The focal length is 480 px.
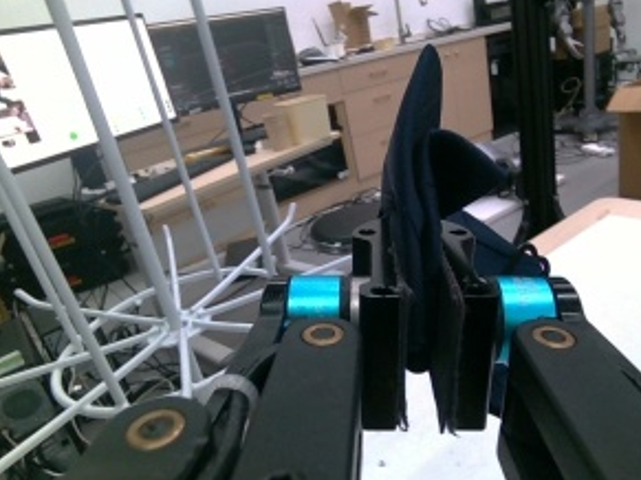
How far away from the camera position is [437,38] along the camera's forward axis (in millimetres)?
3220

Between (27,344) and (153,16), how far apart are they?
6.276ft

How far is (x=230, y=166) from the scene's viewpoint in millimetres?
1576

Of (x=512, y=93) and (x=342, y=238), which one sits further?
(x=512, y=93)

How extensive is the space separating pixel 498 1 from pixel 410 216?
418.3 cm

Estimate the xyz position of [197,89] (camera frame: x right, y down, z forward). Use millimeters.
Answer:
(-442, -547, 1769)

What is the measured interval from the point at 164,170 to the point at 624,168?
1.976 metres

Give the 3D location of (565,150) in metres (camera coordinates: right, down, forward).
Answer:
(1.610, -0.588, 3.009)

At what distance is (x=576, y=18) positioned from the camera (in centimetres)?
323.1

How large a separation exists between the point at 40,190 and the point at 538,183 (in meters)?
2.421

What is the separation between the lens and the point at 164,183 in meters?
1.454

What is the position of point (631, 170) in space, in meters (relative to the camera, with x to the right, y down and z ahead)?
(1.424, -0.319, 2.066)

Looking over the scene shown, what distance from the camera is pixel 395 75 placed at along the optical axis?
2983 mm

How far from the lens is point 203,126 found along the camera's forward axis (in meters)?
2.374

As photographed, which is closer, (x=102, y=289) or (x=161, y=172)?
(x=161, y=172)

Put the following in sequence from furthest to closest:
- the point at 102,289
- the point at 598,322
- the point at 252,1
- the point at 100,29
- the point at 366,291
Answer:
1. the point at 252,1
2. the point at 102,289
3. the point at 100,29
4. the point at 598,322
5. the point at 366,291

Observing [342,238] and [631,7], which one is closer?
[342,238]

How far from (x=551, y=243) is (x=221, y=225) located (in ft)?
4.851

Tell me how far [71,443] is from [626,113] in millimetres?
2346

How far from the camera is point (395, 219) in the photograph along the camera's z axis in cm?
9.7

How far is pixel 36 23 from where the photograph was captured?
7.806 ft

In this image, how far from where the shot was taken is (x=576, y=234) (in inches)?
25.56

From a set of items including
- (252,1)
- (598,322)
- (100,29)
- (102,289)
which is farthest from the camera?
(252,1)
